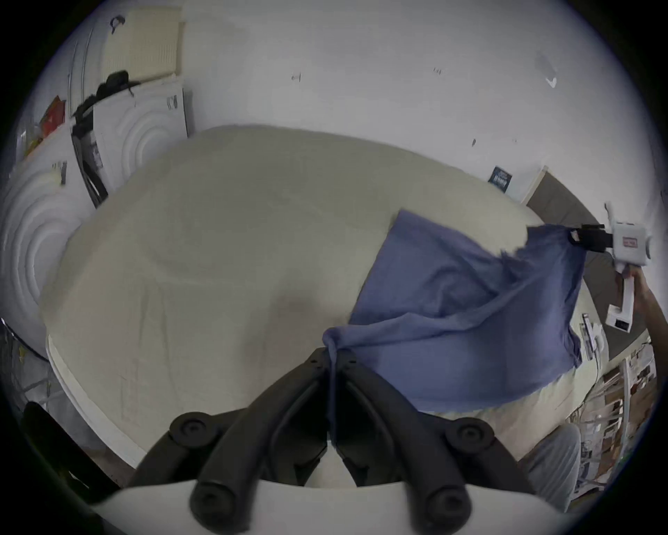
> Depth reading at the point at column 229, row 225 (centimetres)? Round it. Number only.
29
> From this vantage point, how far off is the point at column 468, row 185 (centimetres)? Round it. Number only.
67
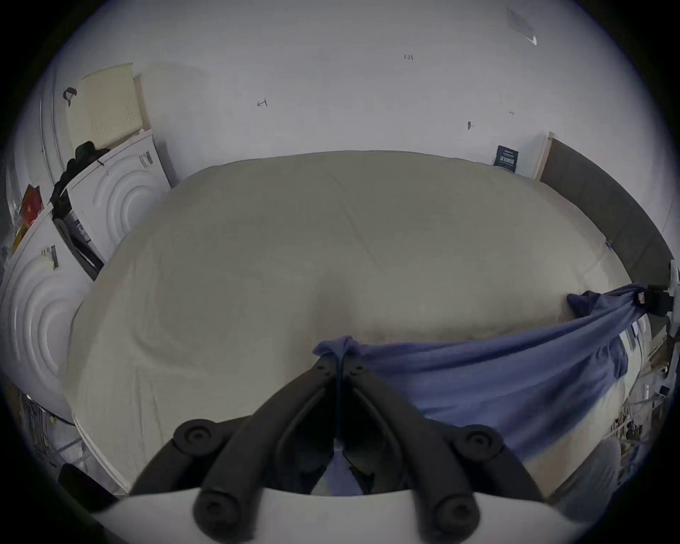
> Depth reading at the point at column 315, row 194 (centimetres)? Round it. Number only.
46
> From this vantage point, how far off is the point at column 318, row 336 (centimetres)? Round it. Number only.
22
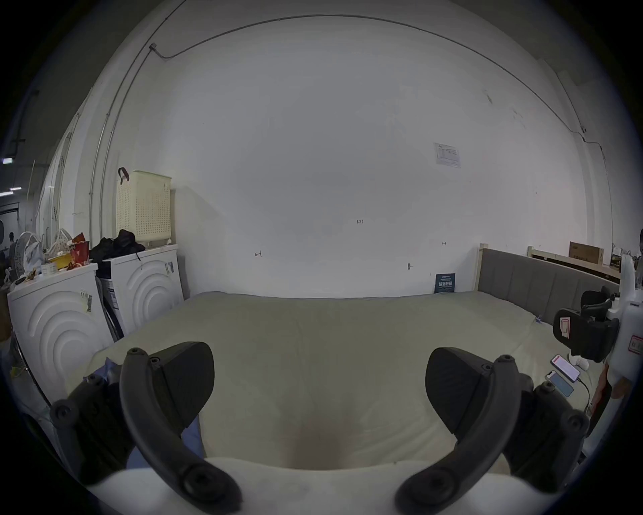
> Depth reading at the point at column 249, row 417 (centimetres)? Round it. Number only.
32
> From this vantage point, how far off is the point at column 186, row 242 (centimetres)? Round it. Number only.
117
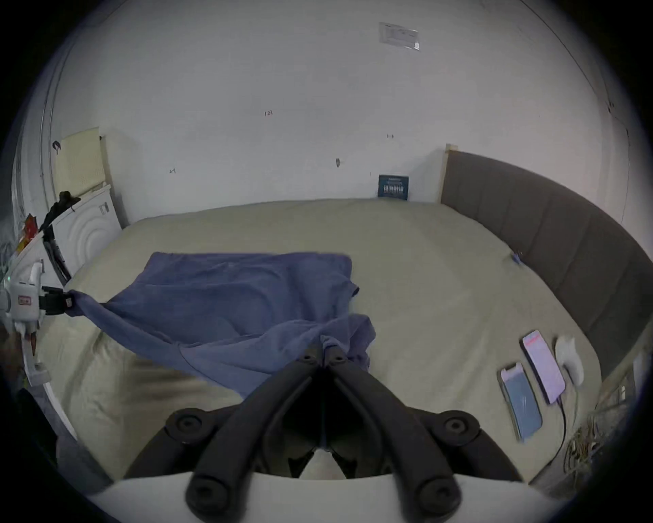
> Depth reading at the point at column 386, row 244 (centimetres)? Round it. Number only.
52
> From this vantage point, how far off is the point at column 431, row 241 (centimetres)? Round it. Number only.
53
